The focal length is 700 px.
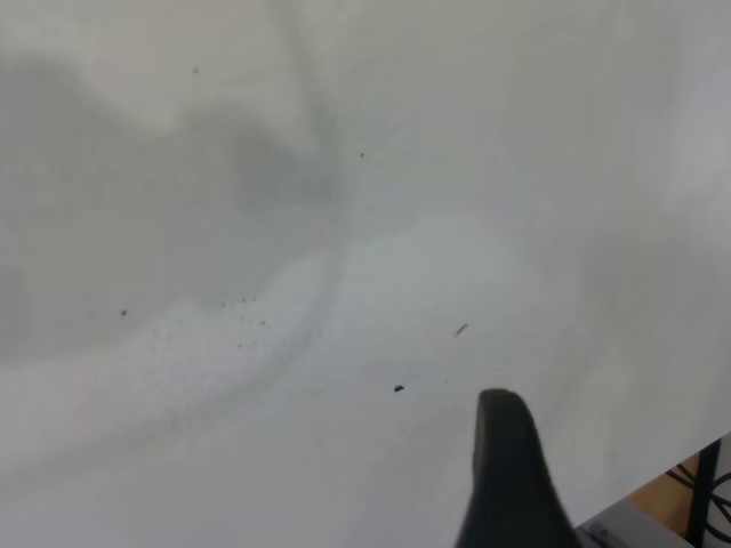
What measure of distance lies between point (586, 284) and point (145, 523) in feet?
0.631

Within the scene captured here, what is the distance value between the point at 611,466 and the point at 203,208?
0.262 metres

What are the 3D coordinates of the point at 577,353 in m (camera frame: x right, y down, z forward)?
(0.090, 0.031, 0.310)

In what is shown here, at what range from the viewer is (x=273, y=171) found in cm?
20.2

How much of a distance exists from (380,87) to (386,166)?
0.025m

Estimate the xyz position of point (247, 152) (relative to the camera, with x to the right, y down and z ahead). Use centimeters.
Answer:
(-3.5, -3.6, 19.6)

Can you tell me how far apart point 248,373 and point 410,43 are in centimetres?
11.4

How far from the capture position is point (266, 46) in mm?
188

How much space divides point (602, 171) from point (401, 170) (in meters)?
0.094

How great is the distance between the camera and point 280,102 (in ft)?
0.642

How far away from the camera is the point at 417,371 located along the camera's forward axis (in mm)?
262

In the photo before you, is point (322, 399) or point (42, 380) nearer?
point (42, 380)

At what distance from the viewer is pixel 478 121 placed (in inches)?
9.21

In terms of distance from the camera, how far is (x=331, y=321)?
0.763ft

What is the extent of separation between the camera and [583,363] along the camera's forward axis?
315mm

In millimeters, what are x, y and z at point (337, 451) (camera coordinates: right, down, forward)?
(-13, 62, 256)

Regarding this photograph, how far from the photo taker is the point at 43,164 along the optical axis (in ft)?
0.560

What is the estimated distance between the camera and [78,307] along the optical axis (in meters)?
0.187

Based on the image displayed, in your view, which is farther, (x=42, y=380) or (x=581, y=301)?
(x=581, y=301)

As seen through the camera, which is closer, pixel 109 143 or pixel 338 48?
pixel 109 143

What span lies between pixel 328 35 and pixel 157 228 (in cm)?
7.1

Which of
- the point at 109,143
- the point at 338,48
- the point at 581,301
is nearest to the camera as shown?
the point at 109,143

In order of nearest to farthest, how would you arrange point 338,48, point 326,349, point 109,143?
1. point 109,143
2. point 338,48
3. point 326,349
